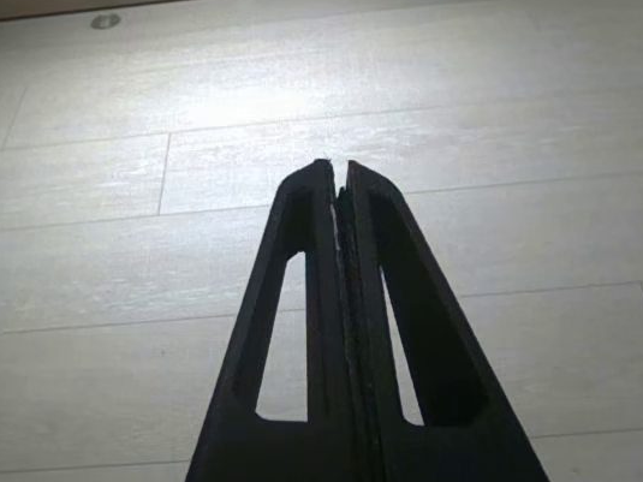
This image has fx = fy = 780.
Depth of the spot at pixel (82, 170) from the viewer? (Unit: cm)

120.6 cm.

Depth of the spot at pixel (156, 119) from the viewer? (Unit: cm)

128.5 cm.

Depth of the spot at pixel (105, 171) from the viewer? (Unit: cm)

119.8 cm.

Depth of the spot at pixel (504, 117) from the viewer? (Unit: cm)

122.1 cm.

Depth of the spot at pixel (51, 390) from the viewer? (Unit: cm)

92.4 cm.

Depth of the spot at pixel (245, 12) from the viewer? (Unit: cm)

150.8 cm.

